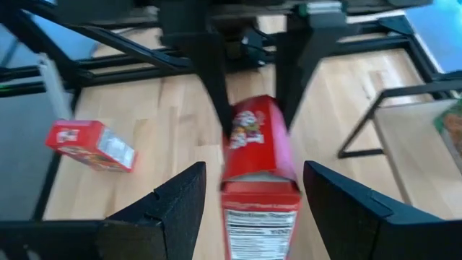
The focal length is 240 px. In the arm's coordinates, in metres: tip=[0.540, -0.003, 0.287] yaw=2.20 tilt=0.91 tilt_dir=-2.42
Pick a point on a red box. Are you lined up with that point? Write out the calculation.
Red box: at (82, 139)
Where the gripper would land if lowered vertically: (258, 170)
Offset right in the image ≈ -0.247 m
Offset up in the image ≈ 0.118 m
Image right, in the arm's axes = (cos(yaw), sin(yaw)) = (cos(2.20), sin(2.20)) = (-0.589, 0.808)
Image up, in the arm's axes = (-sin(yaw), cos(yaw)) = (-0.808, -0.589)
Move = offset right × image right + offset up × image up = -0.247 × (-0.589, 0.808) + 0.118 × (-0.808, -0.589) = (0.050, -0.269) m
New position = tip + move = (0.540, -0.003) + (0.050, -0.269) = (0.590, -0.272) m
Distance to move = √(0.050² + (-0.269)²) = 0.274 m
Lined up (within 0.02 m)? 0.274 ≥ 0.02, so no
